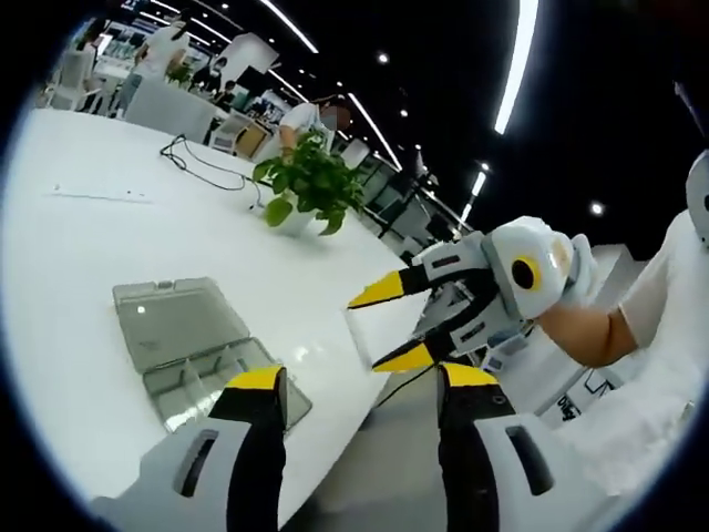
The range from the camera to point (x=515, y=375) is 70.1 in.
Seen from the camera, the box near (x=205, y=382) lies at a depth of 7.8 in.
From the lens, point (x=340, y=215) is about 26.3 in away.
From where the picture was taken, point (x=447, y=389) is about 3.3 in away.
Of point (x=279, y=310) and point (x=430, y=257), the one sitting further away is point (x=279, y=310).
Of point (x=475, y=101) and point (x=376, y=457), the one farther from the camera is point (x=475, y=101).
